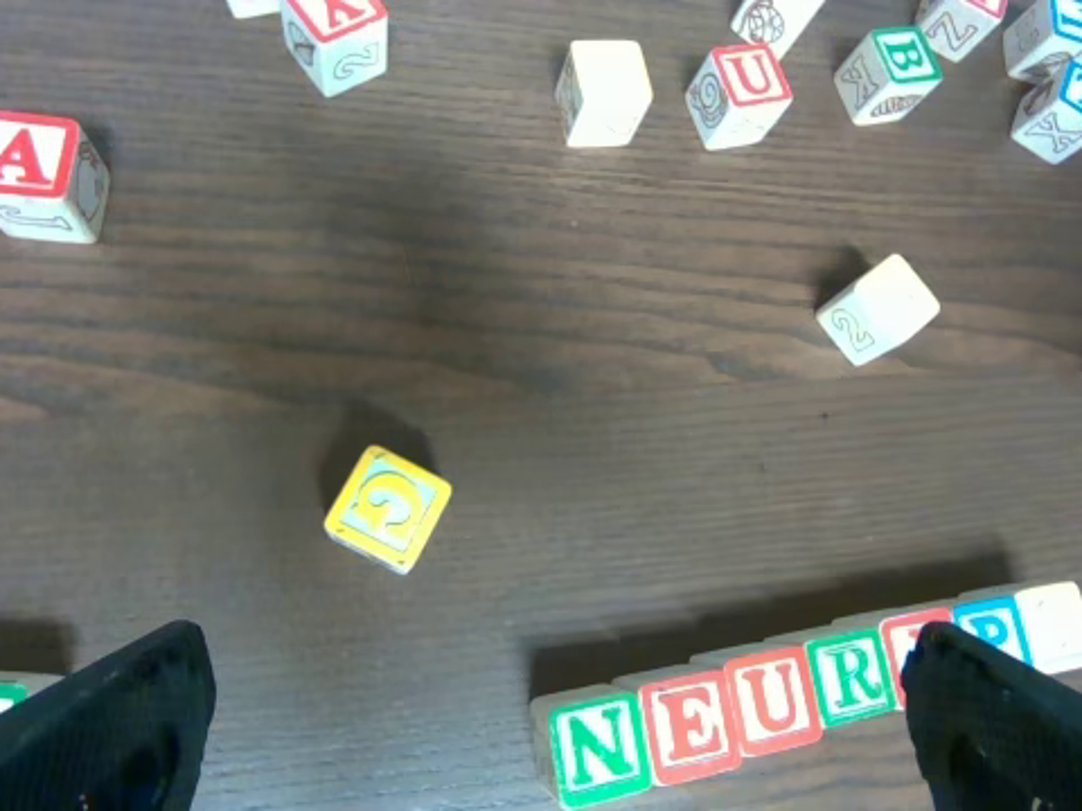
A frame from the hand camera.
1. From the camera's view, a person staring at the pale-sided cube near 740,93 hears 'look at the yellow-faced cube near 391,505'. Which way do they turn, left or right?
1) left 2) right
1)
2. Is the pale-sided cube near 740,93 closest to the right or left edge of the photo?
1) right 2) left
1)
3. Trimming the picture strip by strip from its top, does the yellow-faced cube near 391,505 survive longer than the pale-sided cube near 740,93?
1) no 2) yes
2)
